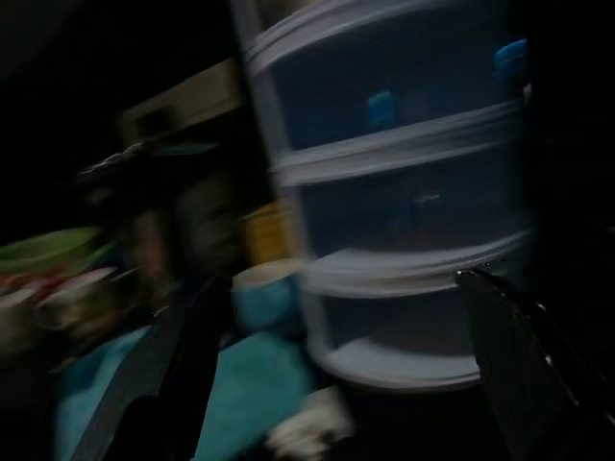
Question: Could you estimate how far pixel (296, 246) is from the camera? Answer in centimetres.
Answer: Around 35.8 cm

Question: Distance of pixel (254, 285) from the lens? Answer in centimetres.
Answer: Around 45.9 cm

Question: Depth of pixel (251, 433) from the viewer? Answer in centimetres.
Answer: Around 31.3 cm

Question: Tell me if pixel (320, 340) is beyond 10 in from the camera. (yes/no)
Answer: Yes

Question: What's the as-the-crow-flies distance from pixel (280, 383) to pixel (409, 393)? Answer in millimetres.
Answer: Around 117 mm

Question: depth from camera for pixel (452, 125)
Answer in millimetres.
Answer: Around 280 mm

